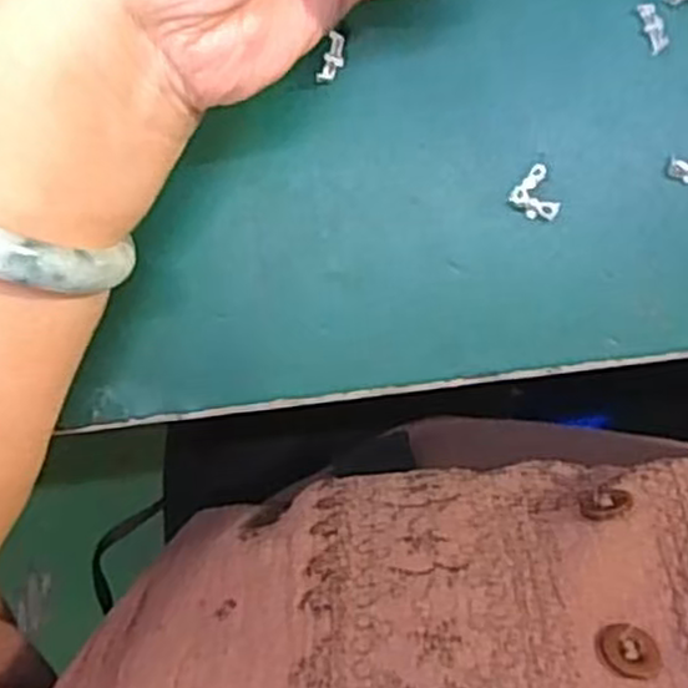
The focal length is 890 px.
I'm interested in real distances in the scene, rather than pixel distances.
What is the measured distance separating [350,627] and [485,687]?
31mm

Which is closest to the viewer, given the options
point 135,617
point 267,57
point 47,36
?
point 47,36

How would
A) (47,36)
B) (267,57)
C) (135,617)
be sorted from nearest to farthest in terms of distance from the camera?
(47,36) → (267,57) → (135,617)

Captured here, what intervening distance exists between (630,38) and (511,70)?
0.102 ft

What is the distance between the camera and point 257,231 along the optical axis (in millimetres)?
251

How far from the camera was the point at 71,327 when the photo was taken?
22.3 cm

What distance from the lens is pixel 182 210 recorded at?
25.1cm

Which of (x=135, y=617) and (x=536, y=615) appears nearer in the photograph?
(x=536, y=615)

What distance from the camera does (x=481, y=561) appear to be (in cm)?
20.3

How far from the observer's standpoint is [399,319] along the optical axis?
0.251 m

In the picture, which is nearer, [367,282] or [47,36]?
[47,36]

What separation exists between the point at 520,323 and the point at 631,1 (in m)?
0.088

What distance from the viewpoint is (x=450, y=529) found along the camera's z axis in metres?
0.214

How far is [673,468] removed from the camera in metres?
0.233

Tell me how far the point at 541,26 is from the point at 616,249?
0.205ft

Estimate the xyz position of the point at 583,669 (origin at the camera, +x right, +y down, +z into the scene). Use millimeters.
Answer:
(50, 68, 184)

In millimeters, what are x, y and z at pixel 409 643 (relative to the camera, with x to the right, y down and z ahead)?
(14, 62, 182)

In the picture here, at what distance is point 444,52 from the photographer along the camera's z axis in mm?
247

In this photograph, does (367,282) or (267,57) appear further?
(367,282)

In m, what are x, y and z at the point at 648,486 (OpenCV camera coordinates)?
(0.076, 0.036, 0.224)

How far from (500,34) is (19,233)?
13.7 centimetres

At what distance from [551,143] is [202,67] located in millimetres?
100

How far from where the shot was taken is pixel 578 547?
205 millimetres
